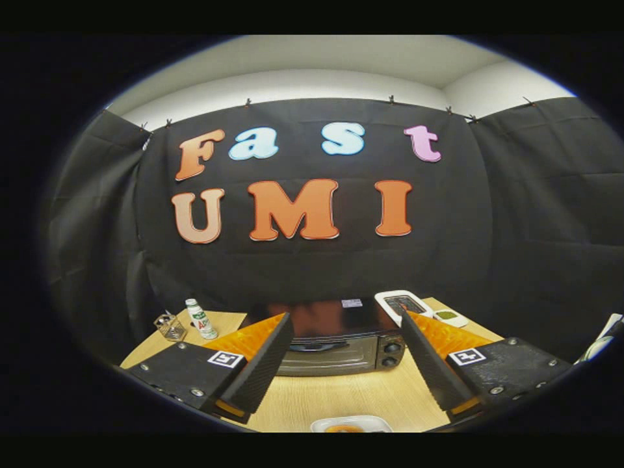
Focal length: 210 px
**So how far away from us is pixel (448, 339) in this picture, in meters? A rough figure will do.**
Around 0.08 meters.

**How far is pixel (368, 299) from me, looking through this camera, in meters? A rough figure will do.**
Around 0.55 meters.

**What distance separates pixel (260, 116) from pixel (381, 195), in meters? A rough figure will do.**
Around 0.74 meters.

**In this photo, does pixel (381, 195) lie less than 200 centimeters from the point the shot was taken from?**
Yes.

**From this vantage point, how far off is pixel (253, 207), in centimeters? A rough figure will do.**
Around 91 centimeters.

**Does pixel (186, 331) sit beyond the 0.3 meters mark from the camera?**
Yes.

